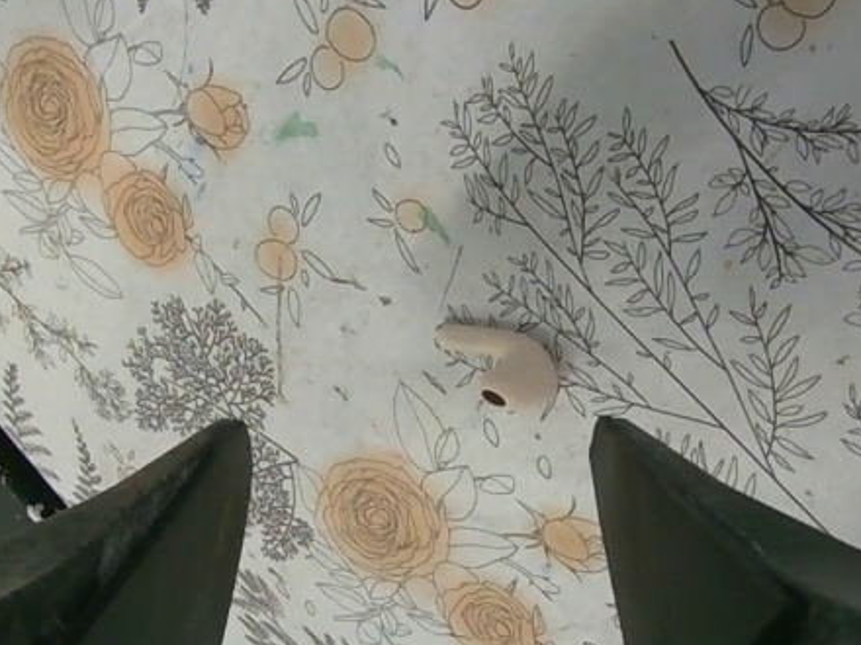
From where this photo was taken, how far away is the whitish earbud at (517, 382), in cm?
19.9 centimeters.
Does the whitish earbud at (517, 382) lie on the left-hand or right-hand side of the gripper?
Right.
